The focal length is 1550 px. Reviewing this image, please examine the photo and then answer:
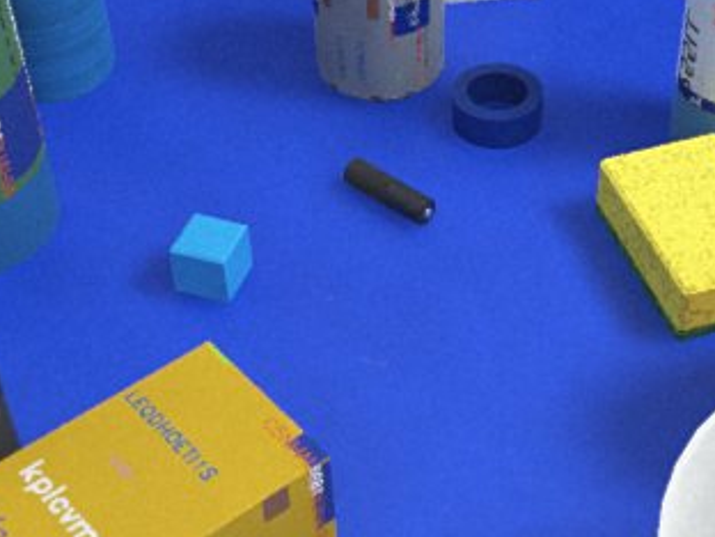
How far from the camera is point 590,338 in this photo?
0.711 m

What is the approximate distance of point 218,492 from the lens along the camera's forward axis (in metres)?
0.576

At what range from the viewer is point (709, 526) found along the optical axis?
57.2cm

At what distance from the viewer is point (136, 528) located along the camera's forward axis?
22.27 inches

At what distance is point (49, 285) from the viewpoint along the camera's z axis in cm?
75.1

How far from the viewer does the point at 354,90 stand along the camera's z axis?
2.738 ft

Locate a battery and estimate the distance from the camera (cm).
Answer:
(390, 191), 77.1 cm

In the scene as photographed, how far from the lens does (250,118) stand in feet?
2.746
